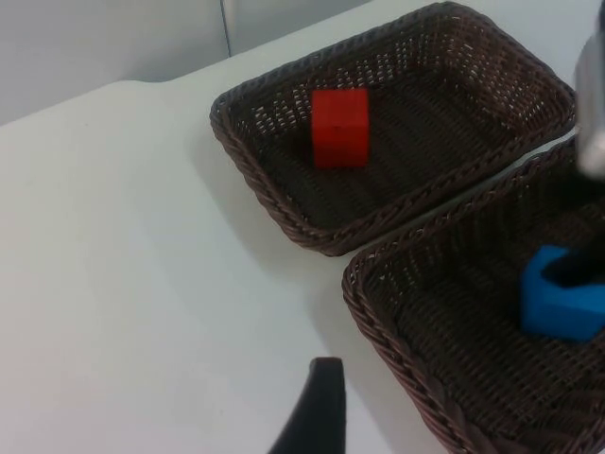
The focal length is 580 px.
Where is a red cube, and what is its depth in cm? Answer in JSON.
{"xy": [338, 111], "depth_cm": 50.2}
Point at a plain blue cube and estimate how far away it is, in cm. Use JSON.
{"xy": [570, 314], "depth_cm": 41.5}
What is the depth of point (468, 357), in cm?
44.0
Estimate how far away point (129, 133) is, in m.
0.587
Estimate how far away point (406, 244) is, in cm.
44.1
